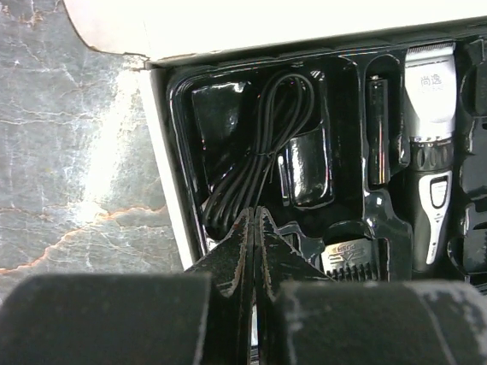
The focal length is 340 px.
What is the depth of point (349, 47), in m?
0.18
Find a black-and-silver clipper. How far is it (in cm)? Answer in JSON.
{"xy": [431, 79], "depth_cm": 21.0}
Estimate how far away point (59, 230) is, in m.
0.23
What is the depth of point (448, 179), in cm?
22.2
